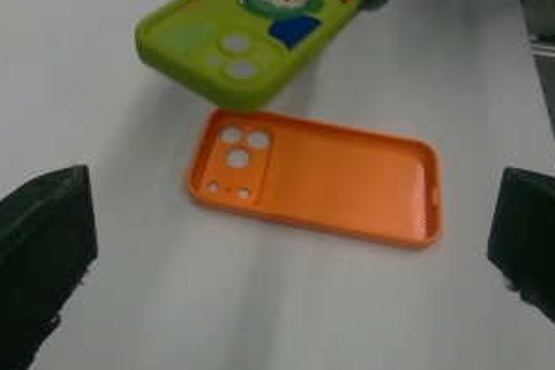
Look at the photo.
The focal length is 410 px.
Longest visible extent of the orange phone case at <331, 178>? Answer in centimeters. about 15.4 centimeters
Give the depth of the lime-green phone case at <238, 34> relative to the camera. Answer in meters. about 0.192 meters
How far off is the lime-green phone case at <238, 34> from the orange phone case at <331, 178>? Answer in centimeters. about 11.5 centimeters
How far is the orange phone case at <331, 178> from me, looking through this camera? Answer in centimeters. about 26.1 centimeters
